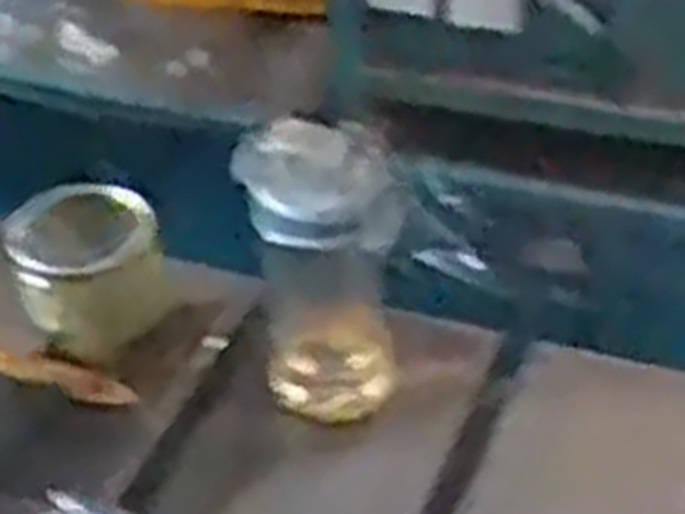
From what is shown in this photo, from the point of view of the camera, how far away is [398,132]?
1.91 meters

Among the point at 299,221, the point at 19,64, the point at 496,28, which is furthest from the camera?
the point at 19,64

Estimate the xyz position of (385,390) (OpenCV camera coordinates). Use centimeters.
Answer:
(2.5, 7.8, 84.1)

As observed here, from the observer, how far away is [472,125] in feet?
6.07

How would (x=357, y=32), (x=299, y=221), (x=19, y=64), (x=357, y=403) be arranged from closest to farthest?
(x=299, y=221) < (x=357, y=403) < (x=357, y=32) < (x=19, y=64)

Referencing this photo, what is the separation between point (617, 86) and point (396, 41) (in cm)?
29.3

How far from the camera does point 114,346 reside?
83.3 centimetres

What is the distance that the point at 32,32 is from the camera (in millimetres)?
2187

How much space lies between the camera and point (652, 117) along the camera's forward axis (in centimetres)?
165.9

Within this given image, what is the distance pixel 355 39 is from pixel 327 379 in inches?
42.44

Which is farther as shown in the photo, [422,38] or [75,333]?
[422,38]

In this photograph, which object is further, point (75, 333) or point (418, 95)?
point (418, 95)

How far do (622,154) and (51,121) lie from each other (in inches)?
30.55

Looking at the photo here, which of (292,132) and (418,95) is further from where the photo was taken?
(418,95)

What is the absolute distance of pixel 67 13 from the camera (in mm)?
2214

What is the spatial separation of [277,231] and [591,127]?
3.384ft

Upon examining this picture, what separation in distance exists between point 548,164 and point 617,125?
0.494 feet

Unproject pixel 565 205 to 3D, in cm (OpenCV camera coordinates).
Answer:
(28.6, -6.7, 186.0)

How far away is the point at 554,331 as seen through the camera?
6.742ft

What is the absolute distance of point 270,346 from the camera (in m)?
0.83

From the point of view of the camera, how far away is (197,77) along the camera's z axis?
7.147 feet

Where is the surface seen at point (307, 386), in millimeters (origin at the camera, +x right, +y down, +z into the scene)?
(-21, 76, 845)

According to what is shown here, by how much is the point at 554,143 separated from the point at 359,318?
98.4 centimetres
